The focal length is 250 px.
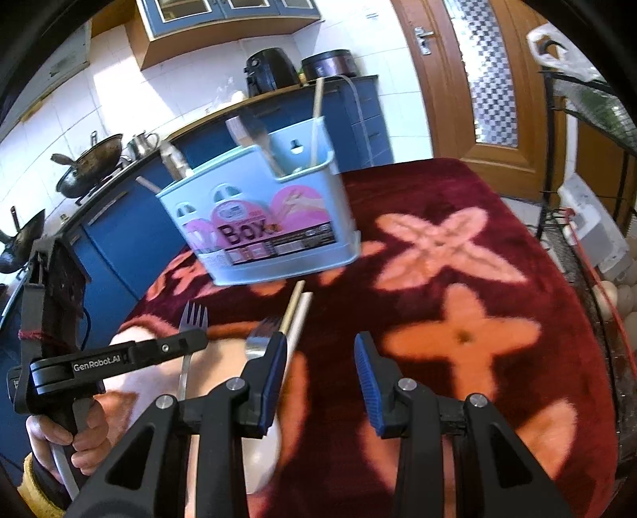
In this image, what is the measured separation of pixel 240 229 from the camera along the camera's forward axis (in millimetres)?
228

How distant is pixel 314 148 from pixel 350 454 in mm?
247

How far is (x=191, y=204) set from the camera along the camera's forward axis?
0.217m

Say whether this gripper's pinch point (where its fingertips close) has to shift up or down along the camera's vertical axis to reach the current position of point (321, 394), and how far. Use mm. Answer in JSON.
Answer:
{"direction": "down", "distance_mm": 40}

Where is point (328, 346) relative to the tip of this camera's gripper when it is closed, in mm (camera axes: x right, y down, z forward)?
(6, 14, 44)

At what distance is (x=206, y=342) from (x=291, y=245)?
12.2 centimetres

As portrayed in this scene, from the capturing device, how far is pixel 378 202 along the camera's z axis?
321 millimetres

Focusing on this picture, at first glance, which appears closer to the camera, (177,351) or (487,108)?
(177,351)

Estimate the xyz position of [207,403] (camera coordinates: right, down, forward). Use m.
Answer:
(-0.036, 0.040, 0.064)

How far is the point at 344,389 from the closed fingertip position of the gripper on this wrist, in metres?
0.041

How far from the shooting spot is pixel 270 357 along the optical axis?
94 millimetres

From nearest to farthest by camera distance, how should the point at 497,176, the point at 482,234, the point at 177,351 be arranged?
the point at 177,351 < the point at 482,234 < the point at 497,176

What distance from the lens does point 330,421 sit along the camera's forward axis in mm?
130

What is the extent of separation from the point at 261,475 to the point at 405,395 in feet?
0.348

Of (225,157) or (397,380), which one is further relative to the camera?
(225,157)

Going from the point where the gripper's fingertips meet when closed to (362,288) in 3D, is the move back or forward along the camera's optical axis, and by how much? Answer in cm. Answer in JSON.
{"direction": "forward", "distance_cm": 8.3}

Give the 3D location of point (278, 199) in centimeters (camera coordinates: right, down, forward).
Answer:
(-3.6, -6.7, 20.5)

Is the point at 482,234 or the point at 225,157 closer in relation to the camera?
the point at 225,157

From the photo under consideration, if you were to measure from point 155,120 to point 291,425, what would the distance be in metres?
1.353

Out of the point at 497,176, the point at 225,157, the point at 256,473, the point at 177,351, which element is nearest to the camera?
the point at 256,473

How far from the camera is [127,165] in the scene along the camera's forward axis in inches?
30.81

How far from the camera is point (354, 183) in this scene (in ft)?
1.303

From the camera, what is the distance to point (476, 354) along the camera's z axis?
0.126 metres

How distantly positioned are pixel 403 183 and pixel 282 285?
24.8cm

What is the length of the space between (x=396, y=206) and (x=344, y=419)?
0.262 metres

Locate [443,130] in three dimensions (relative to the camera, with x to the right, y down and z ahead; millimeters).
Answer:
(719, -844, 1094)

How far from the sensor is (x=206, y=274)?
13.03 inches
